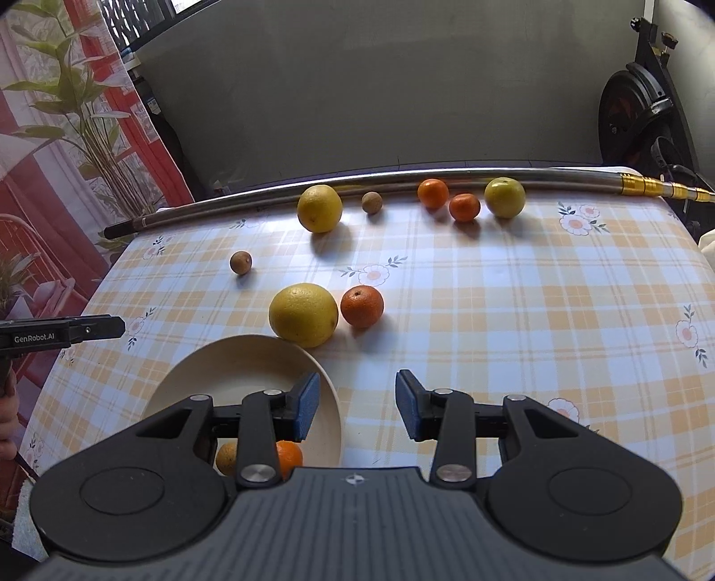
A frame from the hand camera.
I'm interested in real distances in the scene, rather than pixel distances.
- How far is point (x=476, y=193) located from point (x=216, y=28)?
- 140.9 cm.
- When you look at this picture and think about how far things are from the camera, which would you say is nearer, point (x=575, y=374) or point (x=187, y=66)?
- Point (x=575, y=374).
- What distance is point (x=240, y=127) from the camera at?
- 139.2 cm.
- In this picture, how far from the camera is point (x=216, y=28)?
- 100.3 cm.
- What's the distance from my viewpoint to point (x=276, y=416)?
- 9.2 cm.
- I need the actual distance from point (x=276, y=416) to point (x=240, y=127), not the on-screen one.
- 163.6 cm.
